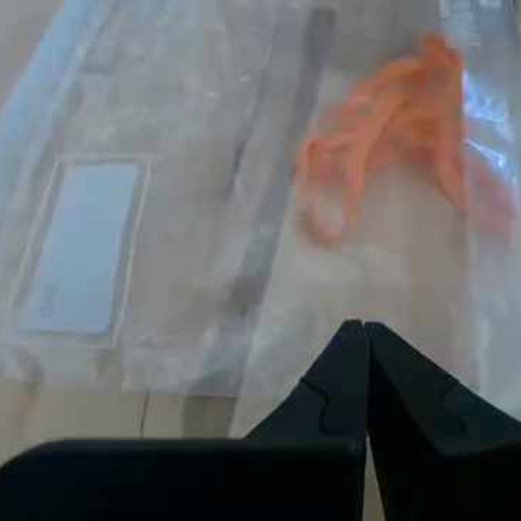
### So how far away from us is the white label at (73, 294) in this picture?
approx. 11.6 cm

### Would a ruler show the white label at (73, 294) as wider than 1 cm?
yes

